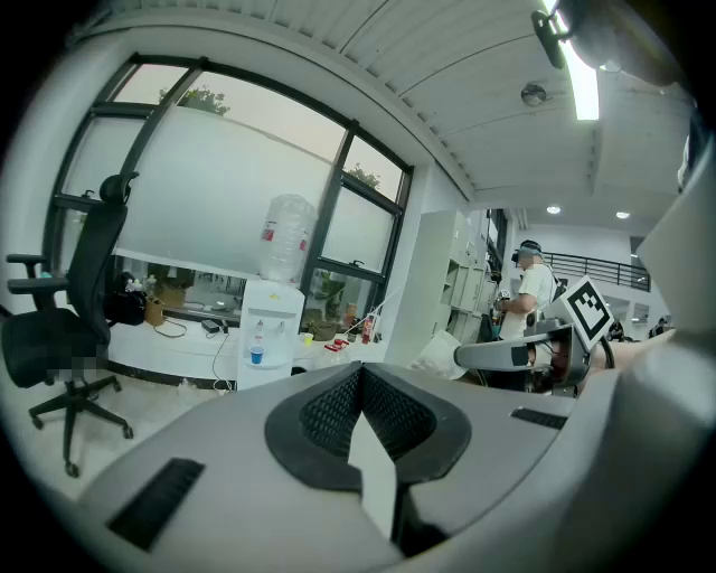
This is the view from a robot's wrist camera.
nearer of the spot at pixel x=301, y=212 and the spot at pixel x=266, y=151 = The spot at pixel x=301, y=212.
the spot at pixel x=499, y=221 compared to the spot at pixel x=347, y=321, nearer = The spot at pixel x=347, y=321.
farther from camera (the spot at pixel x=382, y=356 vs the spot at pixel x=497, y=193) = The spot at pixel x=497, y=193.
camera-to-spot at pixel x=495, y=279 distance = 2.7 m.
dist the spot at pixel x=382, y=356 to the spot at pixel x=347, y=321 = 0.5 m.
